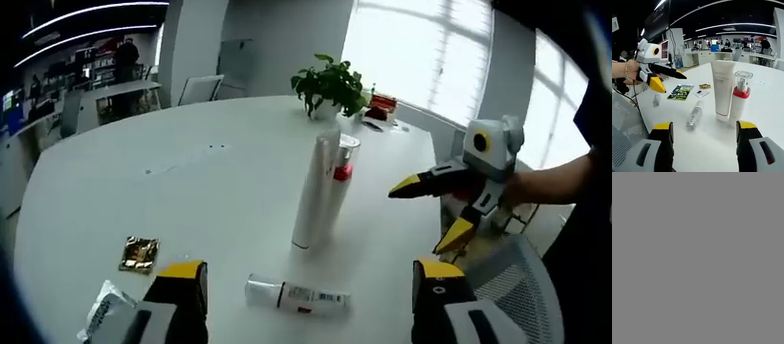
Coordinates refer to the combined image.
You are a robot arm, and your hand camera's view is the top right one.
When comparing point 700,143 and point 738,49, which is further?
point 738,49

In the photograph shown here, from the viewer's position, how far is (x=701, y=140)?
19.2 centimetres

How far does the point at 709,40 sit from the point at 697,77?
563.7cm

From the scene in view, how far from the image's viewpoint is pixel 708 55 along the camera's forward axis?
9.159 feet

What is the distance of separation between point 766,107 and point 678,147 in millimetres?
358

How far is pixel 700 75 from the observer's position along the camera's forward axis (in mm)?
650

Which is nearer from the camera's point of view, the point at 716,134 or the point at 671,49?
the point at 716,134

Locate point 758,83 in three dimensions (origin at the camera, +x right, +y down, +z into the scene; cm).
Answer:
(38.8, -2.2, 41.7)

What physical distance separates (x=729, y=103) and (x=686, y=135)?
0.531 feet

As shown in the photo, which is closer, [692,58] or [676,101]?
[676,101]

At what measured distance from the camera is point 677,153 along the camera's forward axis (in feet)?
0.522

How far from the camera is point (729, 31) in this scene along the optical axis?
458.9 centimetres

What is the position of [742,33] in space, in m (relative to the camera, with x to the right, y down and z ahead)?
(3.141, -3.890, 4.343)

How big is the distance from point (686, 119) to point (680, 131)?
0.054 meters

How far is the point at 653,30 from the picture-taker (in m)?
0.597

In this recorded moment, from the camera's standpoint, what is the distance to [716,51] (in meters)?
2.672

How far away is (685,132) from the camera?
0.223 metres
